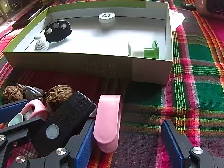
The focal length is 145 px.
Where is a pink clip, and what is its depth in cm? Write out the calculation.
Pixel: (108, 123)
Opposite edges: (94, 122), (120, 124)
Size in pixels = sqrt((120 - 94)^2 + (124 - 122)^2) = 26 px
Physical size: about 1.9 cm
Depth = focal length * physical size / size in pixels = 145 * 1.9 / 26 = 10.6 cm
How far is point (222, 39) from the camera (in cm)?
20.6
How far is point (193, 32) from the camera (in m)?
0.215
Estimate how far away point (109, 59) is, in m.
0.136
